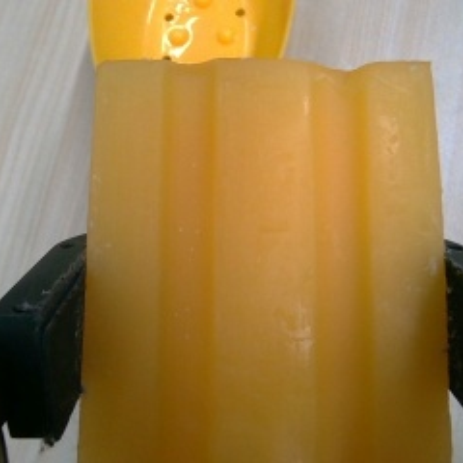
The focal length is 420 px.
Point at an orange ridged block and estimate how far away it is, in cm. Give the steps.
Position in the image: (265, 357)
Edges: (89, 261), (442, 261)
Span in the image = 442 − 89 = 353 px
True span ≈ 6.6 cm
Depth = focal length × true span / span in the image = 420 × 6.6 / 353 = 7.9 cm
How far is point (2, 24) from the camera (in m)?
0.221
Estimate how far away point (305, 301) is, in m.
0.076
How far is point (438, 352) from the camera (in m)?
0.077
